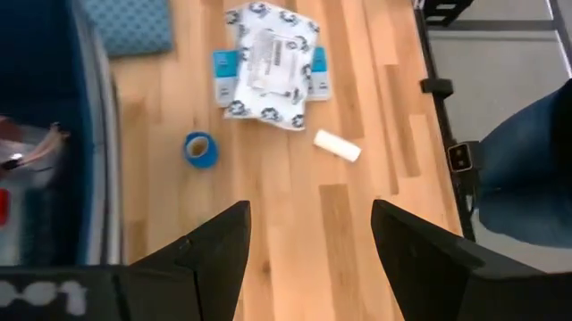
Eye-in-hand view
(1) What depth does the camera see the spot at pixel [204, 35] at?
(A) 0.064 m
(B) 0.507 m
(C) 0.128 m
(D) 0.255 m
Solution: B
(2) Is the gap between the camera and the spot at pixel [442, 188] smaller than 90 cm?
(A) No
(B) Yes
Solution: B
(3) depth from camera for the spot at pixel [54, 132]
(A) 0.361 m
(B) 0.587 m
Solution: A
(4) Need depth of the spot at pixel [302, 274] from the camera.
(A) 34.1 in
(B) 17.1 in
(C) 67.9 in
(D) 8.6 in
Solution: B
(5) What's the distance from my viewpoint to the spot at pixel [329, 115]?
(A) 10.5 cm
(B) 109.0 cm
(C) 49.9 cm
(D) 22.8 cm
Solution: C
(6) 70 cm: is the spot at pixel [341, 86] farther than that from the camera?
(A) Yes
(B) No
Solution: B
